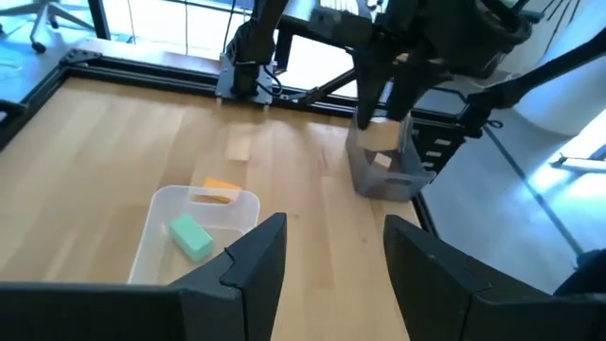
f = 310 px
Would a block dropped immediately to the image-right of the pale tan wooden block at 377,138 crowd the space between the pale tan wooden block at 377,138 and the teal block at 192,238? No.
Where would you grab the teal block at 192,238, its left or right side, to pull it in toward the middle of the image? Right.
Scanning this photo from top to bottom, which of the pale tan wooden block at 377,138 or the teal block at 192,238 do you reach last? The teal block.
